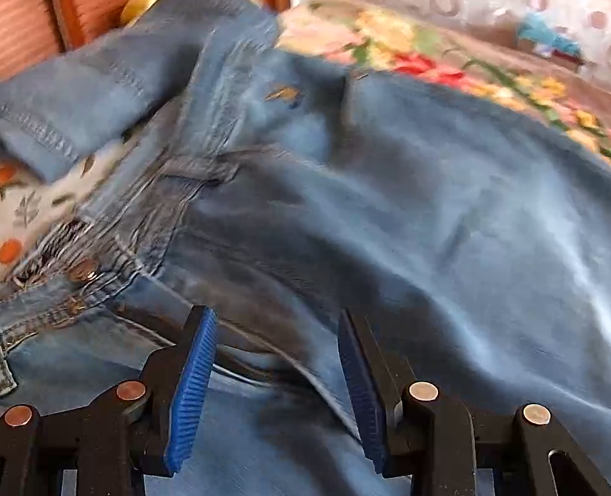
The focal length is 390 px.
> How far does the camera sit from point (70, 417)? No need to be exact.
7 centimeters
> Camera distance of point (438, 42)? No need to be exact.
98 centimeters
> Estimate how far point (438, 42) lies from point (90, 101) in the physical scene. No need to be exact.
105 centimeters
> Which is nearer to the camera, would you say: point (390, 425) or point (90, 101)?
point (390, 425)
> Kindly provide the distance between point (542, 18) and point (560, 24). No need to be exact.
9 centimeters
> Tell me how far into the scene point (542, 18) sits, measured from the camera. No need to be exact.
130 centimeters
> What is the true 3D distance from point (390, 425) to point (70, 417)? No need to be exact.
7 centimeters
